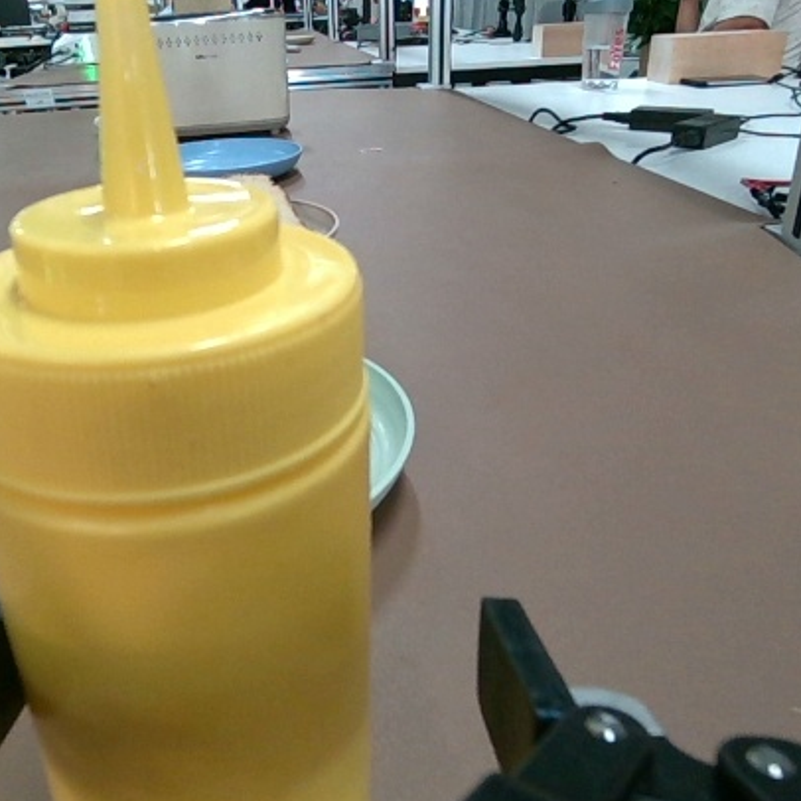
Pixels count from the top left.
State the gripper-frame displacement from the fingertips to the bottle at 156,362. Roughly is fine. -> 1 cm to the left, 7 cm up and 7 cm back to get there.
lateral delta fingertips to the mint-green plate at 393,431
Roughly is fine. -> From here, 5 cm to the right.
How much more forward travel do the fingers need to be level with the mint-green plate at 393,431? Roughly is fine. -> 18 cm in the pointing direction.
